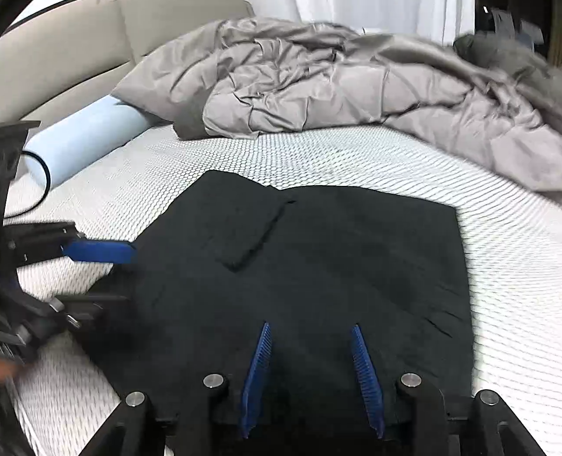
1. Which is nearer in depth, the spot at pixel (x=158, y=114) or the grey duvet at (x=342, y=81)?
The grey duvet at (x=342, y=81).
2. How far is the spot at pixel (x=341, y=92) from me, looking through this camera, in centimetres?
About 51.4 centimeters.
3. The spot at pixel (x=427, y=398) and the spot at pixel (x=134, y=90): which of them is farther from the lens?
The spot at pixel (x=134, y=90).
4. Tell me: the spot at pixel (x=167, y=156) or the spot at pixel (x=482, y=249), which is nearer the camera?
The spot at pixel (x=482, y=249).
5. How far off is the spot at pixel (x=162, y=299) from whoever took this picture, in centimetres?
About 18.1 centimeters.
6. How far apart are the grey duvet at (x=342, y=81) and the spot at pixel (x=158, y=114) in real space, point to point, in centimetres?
About 52.5 centimeters.
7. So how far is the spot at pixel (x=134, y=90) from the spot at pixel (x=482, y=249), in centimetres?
About 93.3 centimeters.
